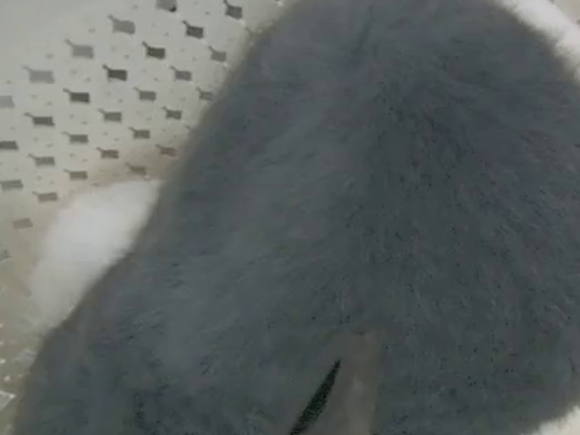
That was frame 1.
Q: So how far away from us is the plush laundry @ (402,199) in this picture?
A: 16.3 cm.
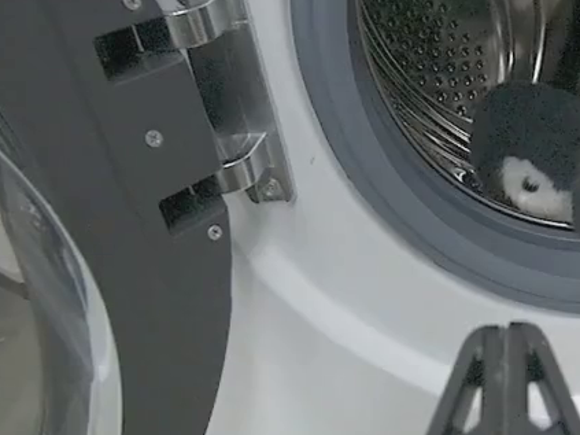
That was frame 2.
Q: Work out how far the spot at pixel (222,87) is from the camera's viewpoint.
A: 39.1 cm.
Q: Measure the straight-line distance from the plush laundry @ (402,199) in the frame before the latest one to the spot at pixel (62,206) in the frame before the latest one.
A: 15.0 cm.
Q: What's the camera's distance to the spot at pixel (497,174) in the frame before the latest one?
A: 15.8 cm.
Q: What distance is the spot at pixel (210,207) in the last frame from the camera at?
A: 37.2 cm.
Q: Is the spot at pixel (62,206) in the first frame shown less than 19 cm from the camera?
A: Nope.
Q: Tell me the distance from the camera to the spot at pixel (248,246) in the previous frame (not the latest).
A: 17.7 cm.
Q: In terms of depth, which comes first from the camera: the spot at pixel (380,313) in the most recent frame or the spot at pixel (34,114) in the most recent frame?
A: The spot at pixel (34,114) in the most recent frame.
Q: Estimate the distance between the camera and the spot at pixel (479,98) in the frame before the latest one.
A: 16.0 cm.
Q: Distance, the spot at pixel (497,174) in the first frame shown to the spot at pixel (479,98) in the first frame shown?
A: 1.9 cm.
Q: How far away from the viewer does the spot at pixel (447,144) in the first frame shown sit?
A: 16.1 cm.
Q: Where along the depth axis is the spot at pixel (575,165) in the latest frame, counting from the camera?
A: 46.7 cm.
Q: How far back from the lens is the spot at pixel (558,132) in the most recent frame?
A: 48.1 cm.
